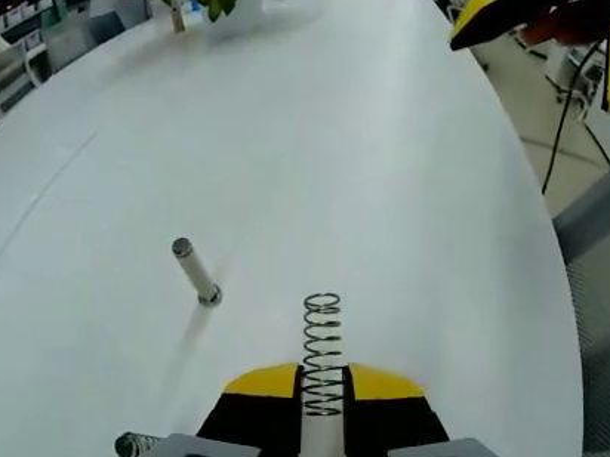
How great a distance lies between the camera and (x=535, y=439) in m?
0.120

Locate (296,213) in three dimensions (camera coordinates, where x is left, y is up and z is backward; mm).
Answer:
(7, 12, -247)

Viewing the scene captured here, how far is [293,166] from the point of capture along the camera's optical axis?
0.935ft

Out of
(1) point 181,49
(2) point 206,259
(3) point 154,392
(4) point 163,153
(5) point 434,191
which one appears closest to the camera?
(3) point 154,392

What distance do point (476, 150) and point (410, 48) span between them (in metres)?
0.352

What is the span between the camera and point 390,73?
1.395 ft

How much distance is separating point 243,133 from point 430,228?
0.216m

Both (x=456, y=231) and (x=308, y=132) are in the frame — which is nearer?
(x=456, y=231)

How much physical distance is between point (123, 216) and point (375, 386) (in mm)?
261

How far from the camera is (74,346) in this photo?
175 mm

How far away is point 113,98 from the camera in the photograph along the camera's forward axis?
17.35 inches

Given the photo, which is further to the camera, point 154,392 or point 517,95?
point 517,95

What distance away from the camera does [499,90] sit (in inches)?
83.35

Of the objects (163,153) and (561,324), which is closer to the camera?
(561,324)

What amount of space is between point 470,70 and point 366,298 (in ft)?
1.610

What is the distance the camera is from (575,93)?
2.034 m

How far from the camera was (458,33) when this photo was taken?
0.143 meters

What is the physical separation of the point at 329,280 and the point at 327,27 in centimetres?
64.3

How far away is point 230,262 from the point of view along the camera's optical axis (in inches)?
8.67

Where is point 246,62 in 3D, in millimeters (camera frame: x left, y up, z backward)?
(104, 280, -473)

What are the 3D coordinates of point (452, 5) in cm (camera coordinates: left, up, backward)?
(-127.9, 201.2, -204.0)

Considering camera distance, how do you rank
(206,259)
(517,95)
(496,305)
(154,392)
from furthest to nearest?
(517,95) → (206,259) → (496,305) → (154,392)

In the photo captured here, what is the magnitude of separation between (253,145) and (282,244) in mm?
131
